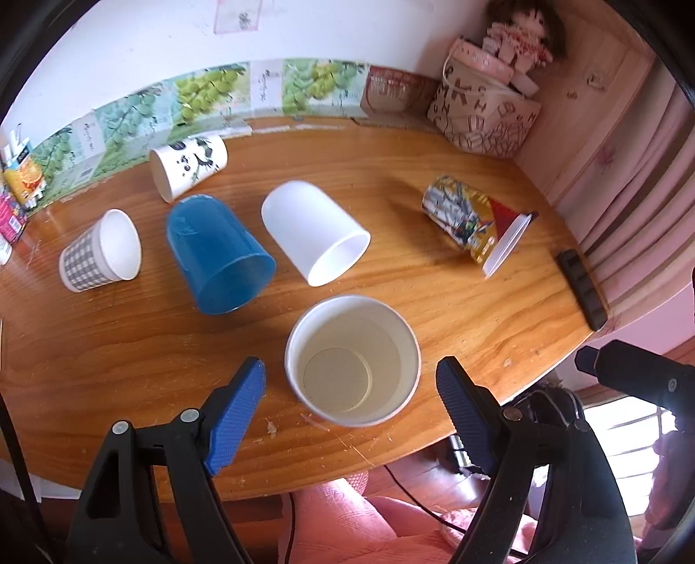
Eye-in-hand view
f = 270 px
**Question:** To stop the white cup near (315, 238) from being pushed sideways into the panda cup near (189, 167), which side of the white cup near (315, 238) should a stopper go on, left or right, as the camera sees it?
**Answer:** left

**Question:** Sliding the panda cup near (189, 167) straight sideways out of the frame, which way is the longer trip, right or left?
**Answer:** right

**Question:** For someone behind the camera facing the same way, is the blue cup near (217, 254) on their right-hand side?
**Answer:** no

